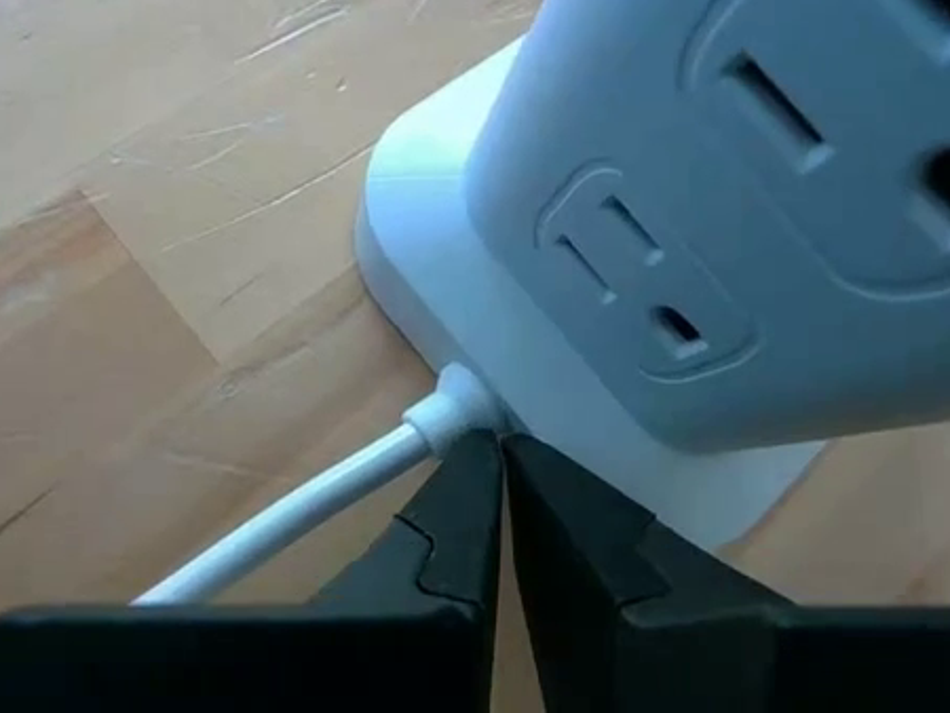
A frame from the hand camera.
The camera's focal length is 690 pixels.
Counting only the direction the gripper points, the white charger block at column 467, row 315 is ahead of the jaw tips by 0.7 centimeters.
The side offset from the fingertips to the white charger block at column 467, row 315 works out to 0.6 centimeters left.
The TCP, moving up or down in the tool frame to center on the white charger block at column 467, row 315, needs to go 2.2 centimeters up.
